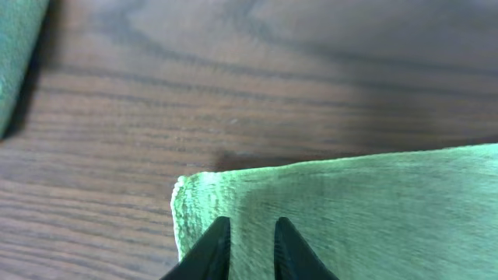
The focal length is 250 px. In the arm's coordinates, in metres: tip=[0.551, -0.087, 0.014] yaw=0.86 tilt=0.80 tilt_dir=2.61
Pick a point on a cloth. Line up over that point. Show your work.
Cloth: pixel (350, 210)
Going straight down, the gripper lands at: (255, 229)
Offset right in the picture ~ 0.040 m
Offset up in the picture ~ 0.008 m
Picture right, in the arm's axes = (cos(yaw), sin(yaw)) = (cos(0.86), sin(0.86)) = (0.652, 0.758)
Picture up, in the arm's axes = (-sin(yaw), cos(yaw)) = (-0.758, 0.652)
Move = offset right * picture right + offset up * picture up = 0.040 * (0.652, 0.758) + 0.008 * (-0.758, 0.652) = (0.020, 0.036) m
Goal = tip + move = (0.551, -0.087) + (0.020, 0.036) = (0.571, -0.051) m
Distance to move = sqrt(0.020**2 + 0.036**2) = 0.041 m
Lined up to begin with (within 0.02 m)? 0.041 >= 0.02, so no
